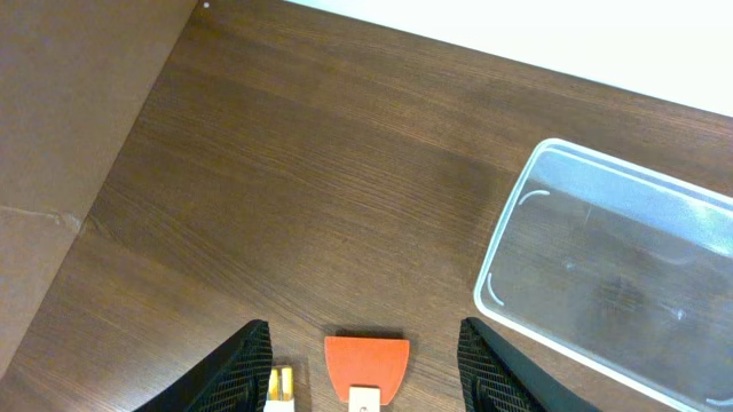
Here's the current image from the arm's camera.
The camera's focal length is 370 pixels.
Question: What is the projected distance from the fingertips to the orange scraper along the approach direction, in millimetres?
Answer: It's 233 mm.

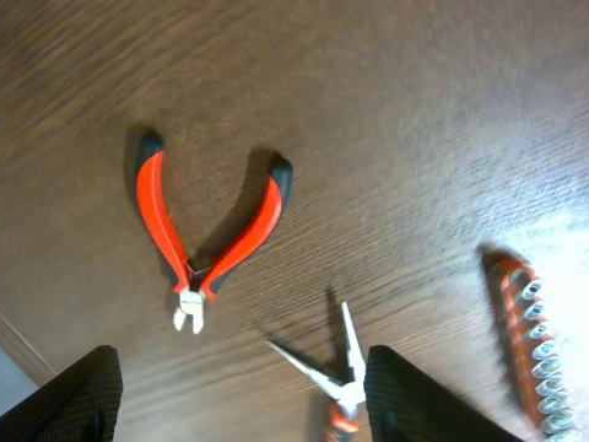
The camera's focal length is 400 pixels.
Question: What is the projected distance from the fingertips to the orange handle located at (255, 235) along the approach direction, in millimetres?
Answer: It's 101 mm.

